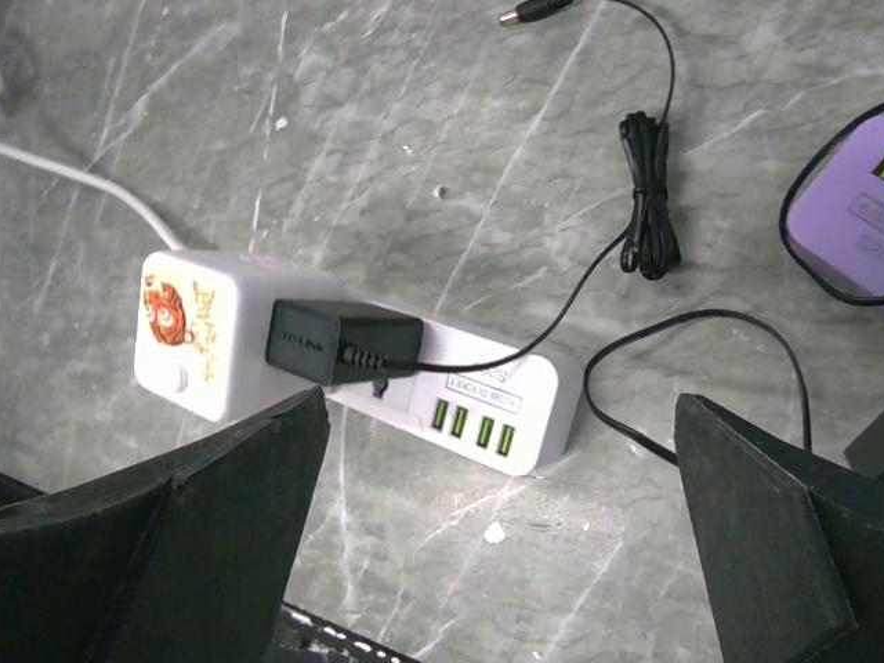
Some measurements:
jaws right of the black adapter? Yes.
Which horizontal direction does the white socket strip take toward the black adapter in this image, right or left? left
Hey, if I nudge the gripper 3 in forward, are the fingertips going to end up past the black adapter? Yes.
